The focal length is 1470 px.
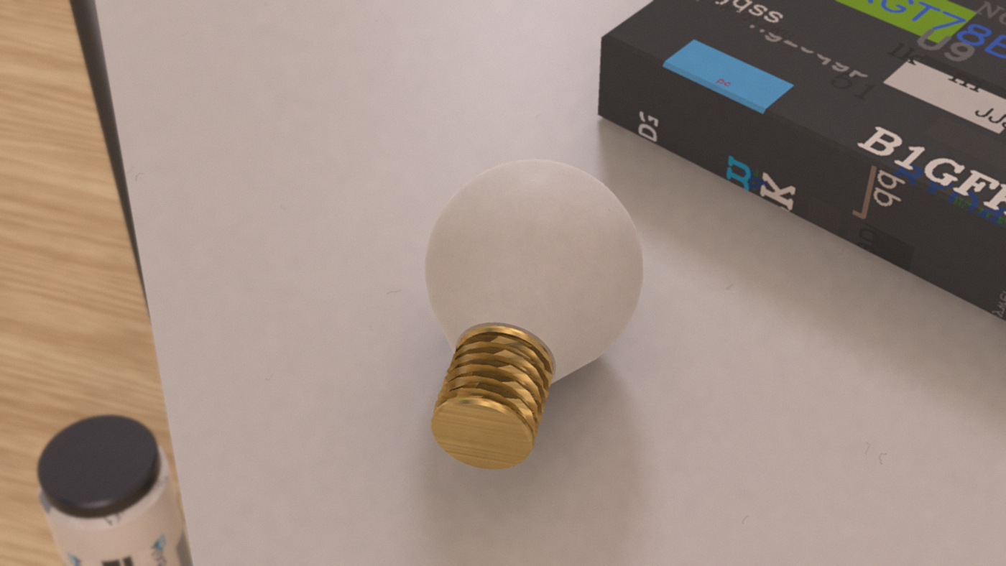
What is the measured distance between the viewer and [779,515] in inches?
9.49

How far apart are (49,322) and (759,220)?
3.118 ft

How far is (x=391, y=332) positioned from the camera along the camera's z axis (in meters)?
0.27

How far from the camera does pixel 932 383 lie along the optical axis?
0.26m

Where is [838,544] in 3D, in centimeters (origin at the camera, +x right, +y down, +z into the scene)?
(5.4, 4.2, 23.7)

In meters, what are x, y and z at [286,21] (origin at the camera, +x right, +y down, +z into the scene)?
(-0.051, -0.062, 0.345)

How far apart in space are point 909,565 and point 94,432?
29.47 inches

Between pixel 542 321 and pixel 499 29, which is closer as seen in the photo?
pixel 542 321

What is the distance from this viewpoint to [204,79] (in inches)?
12.96

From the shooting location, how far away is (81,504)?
0.87 metres

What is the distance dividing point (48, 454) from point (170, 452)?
164 mm

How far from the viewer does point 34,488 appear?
40.69 inches

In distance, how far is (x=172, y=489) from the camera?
0.92m

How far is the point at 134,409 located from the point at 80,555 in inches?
7.81

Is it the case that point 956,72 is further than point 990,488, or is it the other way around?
point 956,72

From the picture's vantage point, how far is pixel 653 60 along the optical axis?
0.973 ft

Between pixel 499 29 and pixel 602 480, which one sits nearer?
pixel 602 480
